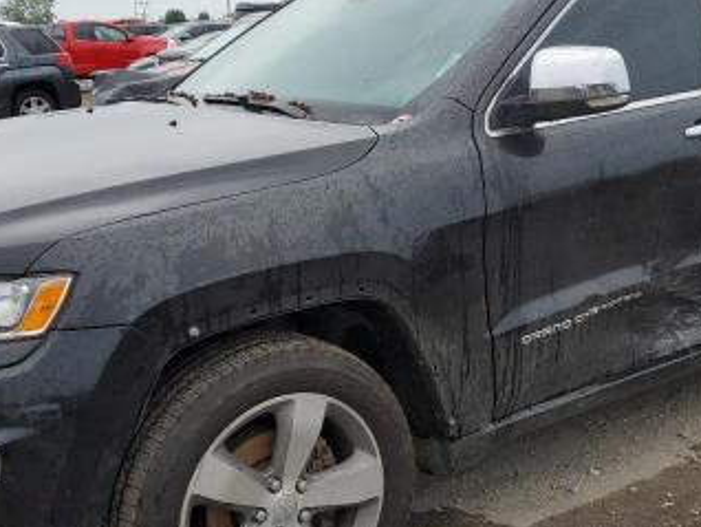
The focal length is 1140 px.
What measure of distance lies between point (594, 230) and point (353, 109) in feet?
2.58

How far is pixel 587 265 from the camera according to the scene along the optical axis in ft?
10.9

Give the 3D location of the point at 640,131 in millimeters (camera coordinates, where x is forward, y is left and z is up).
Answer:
(3466, -887, 405)

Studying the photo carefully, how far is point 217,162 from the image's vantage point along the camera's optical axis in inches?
114

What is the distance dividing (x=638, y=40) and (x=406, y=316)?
4.21ft

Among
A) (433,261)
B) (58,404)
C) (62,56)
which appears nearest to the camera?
(58,404)

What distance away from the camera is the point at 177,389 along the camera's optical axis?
270cm

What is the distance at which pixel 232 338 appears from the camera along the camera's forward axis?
9.27 feet

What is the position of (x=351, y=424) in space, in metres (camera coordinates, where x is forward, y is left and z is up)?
(2.91, 0.00, -0.41)

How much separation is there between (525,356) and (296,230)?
0.85 meters

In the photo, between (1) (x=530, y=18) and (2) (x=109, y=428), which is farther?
(1) (x=530, y=18)

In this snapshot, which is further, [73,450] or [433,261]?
[433,261]

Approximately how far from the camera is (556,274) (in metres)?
3.27

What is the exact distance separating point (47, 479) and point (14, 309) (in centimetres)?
38

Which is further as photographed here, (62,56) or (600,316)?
(62,56)

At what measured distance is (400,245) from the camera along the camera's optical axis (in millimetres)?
2939

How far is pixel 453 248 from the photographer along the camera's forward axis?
304cm

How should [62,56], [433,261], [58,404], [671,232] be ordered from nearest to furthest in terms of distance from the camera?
[58,404], [433,261], [671,232], [62,56]

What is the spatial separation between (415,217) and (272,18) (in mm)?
1758

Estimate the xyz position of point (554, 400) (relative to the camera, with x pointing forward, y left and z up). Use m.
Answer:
(3.38, -0.61, -0.41)

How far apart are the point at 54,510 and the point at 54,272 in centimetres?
53

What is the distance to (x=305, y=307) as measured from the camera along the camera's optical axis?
9.28ft

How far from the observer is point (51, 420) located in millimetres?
2511
